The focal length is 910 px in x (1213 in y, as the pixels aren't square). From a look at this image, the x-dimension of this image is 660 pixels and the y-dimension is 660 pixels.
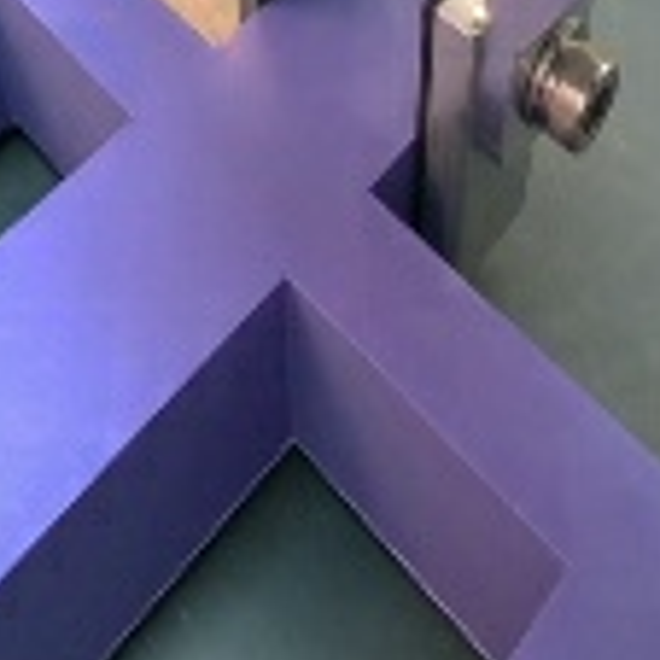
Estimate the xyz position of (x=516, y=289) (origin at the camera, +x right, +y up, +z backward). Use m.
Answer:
(0.032, 0.005, -0.155)

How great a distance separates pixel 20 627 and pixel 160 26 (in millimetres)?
73

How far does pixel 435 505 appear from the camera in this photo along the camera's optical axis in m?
0.120

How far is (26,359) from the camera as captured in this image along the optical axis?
0.382ft

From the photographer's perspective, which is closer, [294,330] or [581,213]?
[294,330]

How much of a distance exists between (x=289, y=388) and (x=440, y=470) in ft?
0.104

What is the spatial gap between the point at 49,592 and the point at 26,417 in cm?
1.6

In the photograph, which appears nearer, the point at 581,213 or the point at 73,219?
the point at 73,219

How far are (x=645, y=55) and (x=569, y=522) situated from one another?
100mm

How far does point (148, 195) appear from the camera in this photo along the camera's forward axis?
0.424 feet

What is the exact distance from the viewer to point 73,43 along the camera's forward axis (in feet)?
0.468

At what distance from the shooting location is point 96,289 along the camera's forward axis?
12.2cm

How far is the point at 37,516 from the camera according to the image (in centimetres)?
10.7

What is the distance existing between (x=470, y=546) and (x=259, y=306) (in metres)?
0.036

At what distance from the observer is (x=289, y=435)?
0.138 metres

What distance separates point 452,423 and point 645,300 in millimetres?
58

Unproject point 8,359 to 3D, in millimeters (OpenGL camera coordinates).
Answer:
(-41, -3, -116)

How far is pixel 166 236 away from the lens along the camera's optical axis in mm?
126

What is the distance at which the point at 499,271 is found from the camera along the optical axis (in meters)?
0.156

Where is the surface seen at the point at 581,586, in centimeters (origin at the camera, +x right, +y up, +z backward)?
(2.8, -2.1, -10.1)
